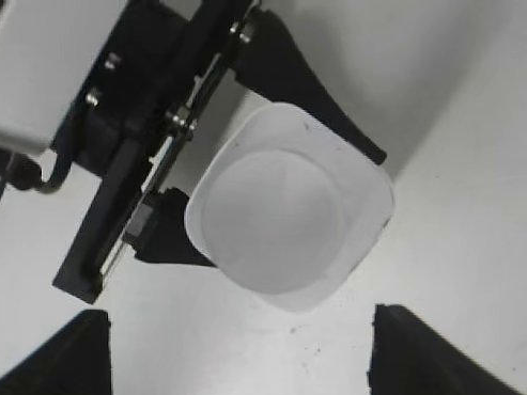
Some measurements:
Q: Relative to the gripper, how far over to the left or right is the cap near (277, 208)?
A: Should be 0.011 m to the right.
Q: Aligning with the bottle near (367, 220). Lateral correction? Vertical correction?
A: It needs 0.041 m to the right and 0.009 m up.
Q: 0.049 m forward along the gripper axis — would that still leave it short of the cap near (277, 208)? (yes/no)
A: No
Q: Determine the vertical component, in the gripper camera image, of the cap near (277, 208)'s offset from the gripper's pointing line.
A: Estimate: 0.020 m up.
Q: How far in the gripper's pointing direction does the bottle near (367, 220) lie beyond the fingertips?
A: 0.053 m in the pointing direction.
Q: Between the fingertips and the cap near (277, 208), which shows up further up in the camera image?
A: The cap near (277, 208) is further up in the camera image.
